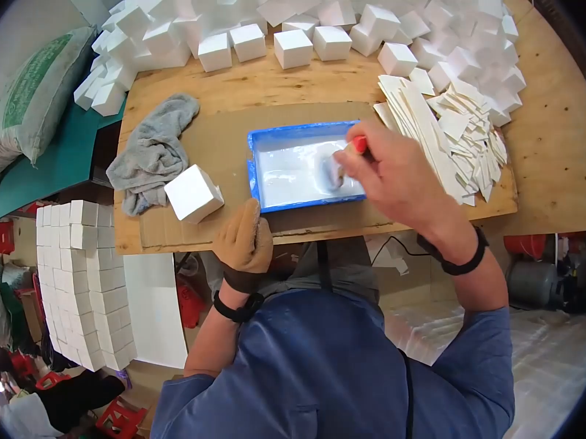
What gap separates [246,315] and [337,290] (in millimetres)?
223

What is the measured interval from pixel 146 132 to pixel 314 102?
0.339 m

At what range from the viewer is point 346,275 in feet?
1.766

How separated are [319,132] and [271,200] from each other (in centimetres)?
13.8

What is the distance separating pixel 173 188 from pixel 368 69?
50.9cm

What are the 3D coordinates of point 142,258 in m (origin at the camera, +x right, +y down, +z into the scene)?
(-0.471, 0.122, 0.588)

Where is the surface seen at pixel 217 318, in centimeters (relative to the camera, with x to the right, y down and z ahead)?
(-14.3, 19.0, 38.5)

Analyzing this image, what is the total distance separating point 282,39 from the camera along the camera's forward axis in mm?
360

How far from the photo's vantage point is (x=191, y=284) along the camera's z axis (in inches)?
40.16

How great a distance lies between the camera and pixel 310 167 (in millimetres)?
376

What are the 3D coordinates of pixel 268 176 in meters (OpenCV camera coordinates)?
(-0.041, -0.073, 0.373)

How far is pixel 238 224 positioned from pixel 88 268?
23.26 inches

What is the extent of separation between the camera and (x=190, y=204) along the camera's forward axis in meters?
0.321

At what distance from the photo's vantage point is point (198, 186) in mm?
322

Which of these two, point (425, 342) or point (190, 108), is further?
point (425, 342)

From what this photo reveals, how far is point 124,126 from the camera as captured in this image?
398 mm

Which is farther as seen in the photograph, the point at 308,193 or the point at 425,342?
the point at 425,342

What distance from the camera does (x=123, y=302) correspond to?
22.77 inches

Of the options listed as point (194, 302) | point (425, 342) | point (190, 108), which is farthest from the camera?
point (194, 302)

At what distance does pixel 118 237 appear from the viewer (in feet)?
1.248

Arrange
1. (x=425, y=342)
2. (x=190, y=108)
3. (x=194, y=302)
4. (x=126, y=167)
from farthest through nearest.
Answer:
(x=194, y=302)
(x=425, y=342)
(x=190, y=108)
(x=126, y=167)

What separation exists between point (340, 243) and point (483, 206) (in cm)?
40.4

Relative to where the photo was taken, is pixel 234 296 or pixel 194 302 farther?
pixel 194 302
